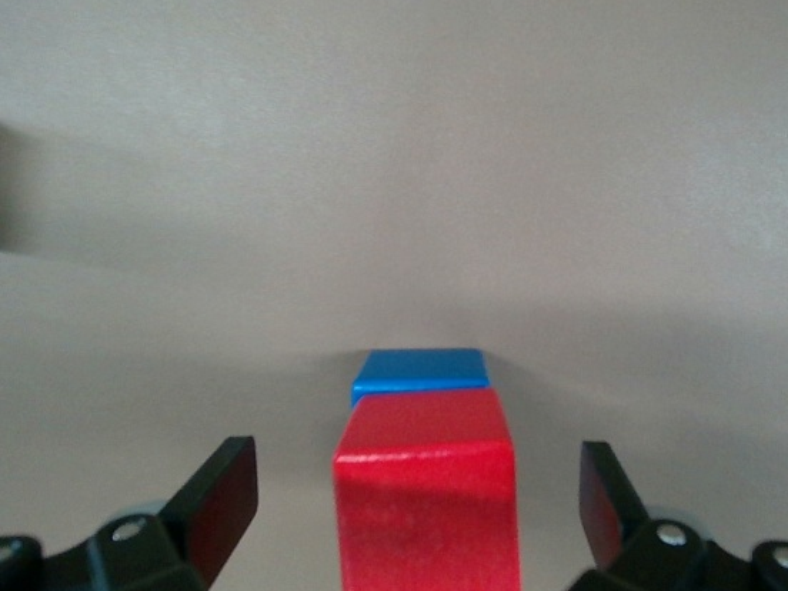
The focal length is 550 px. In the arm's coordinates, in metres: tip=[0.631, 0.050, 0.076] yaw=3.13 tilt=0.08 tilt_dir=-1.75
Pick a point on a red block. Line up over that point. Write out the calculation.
Red block: pixel (424, 500)
Going straight down, the gripper lands at: (424, 454)
Offset right in the image ≈ 0.001 m
Offset up in the image ≈ -0.004 m
Image right, in the arm's axes = (cos(yaw), sin(yaw)) = (cos(3.13), sin(3.13)) = (-1.000, 0.012)
Image up, in the arm's axes = (-sin(yaw), cos(yaw)) = (-0.012, -1.000)
Move = offset right × image right + offset up × image up = 0.001 × (-1.000, 0.012) + (-0.004) × (-0.012, -1.000) = (-0.001, 0.004) m
Goal = tip + move = (0.631, 0.050) + (-0.001, 0.004) = (0.630, 0.054) m
Distance to move = √((-0.001)² + 0.004²) = 0.004 m
Already lined up (within 0.02 m)? 0.004 < 0.02, so yes
